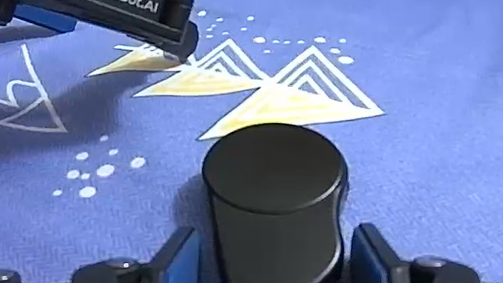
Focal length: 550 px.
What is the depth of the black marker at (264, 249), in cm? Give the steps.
Physical size ≈ 3.2 cm
Opposite edges: (217, 258), (342, 237)
Size in pixels = sqrt((342 - 217)^2 + (258 - 237)^2) = 127 px
Distance = focal length * physical size / size in pixels = 550 * 3.2 / 127 = 13.9 cm
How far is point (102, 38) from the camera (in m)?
0.31
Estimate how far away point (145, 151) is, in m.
0.21
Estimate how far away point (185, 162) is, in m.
0.21
